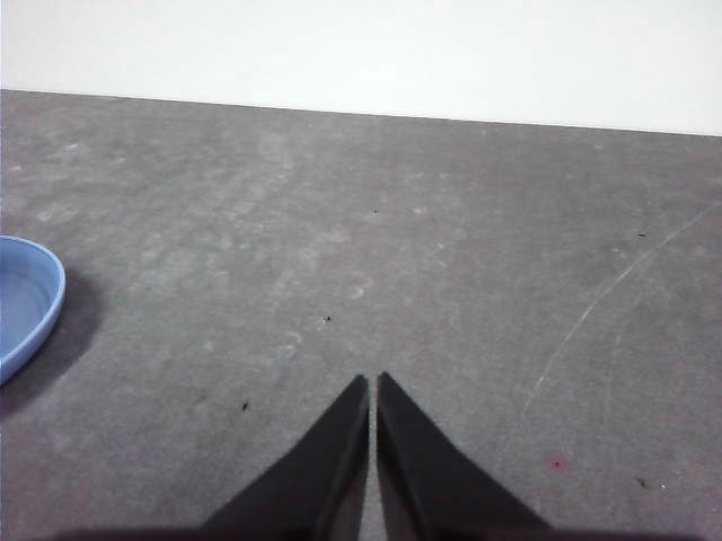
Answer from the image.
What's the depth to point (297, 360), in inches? 11.8 in.
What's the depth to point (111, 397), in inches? 10.8 in.
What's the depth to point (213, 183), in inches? 20.1 in.
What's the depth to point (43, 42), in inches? 27.7 in.
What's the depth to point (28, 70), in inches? 28.7 in.
